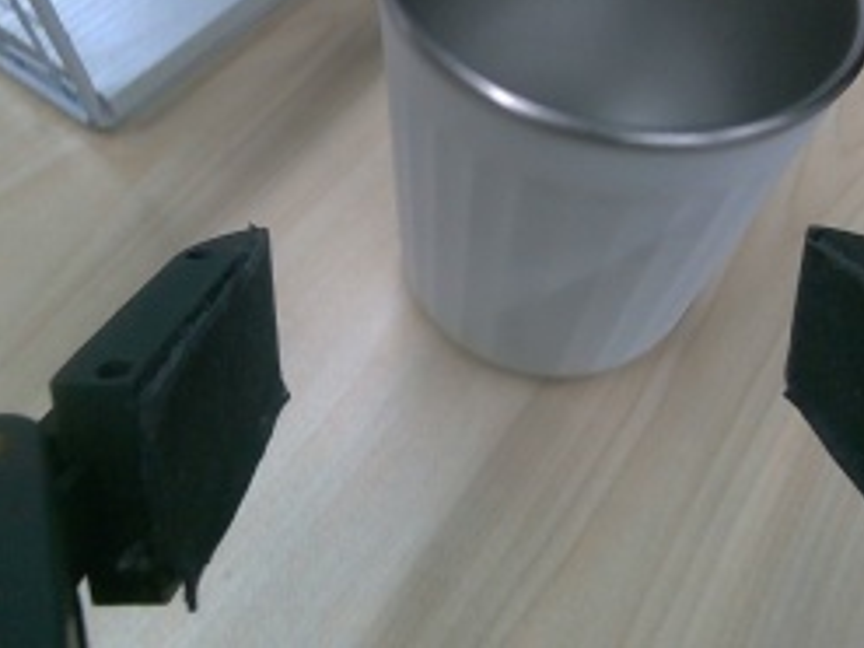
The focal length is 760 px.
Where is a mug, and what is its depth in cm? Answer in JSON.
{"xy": [610, 141], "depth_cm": 11.1}
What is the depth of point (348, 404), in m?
0.189
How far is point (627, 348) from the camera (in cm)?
18.1
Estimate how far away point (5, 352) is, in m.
0.191
